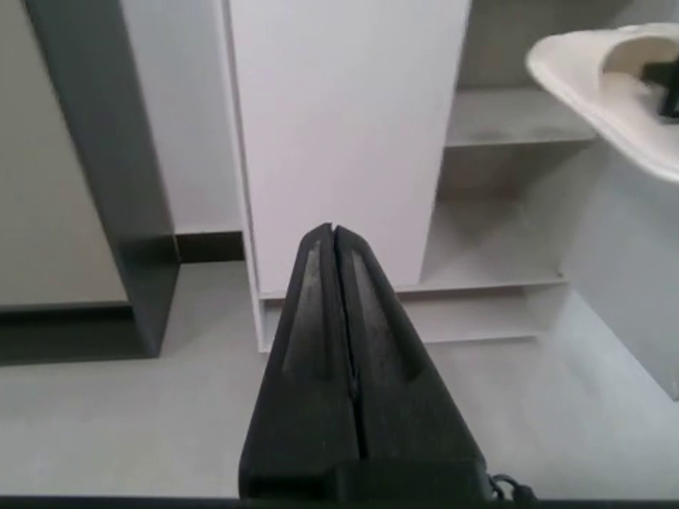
From where the picture was taken, the spot at pixel [231, 51] is about 20.4in away.
The spot at pixel [210, 205] lies at roughly 37.9in from the camera.
Between the spot at pixel [159, 195] and the spot at pixel [187, 444], the one that comes first in depth is the spot at pixel [187, 444].
